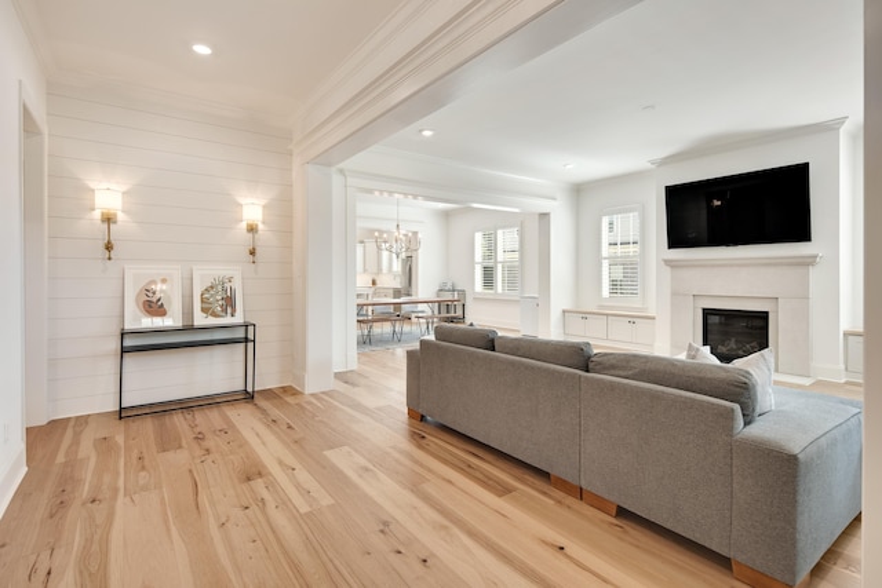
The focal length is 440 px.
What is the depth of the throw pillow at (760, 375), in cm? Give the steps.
Endpoints: (745, 356), (773, 408)
True size: about 29.1 cm
Size in pixels = sqrt((773 - 745)^2 + (408 - 356)^2) = 59 px
Distance from the camera = focal length * true size / size in pixels = 440 * 29.1 / 59 = 217.0 cm
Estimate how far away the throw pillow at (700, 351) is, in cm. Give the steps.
Endpoints: (685, 354), (720, 361)
True size: about 20.8 cm
Size in pixels = sqrt((720 - 685)^2 + (361 - 354)^2) = 36 px
Distance from the camera = focal length * true size / size in pixels = 440 * 20.8 / 36 = 254.2 cm
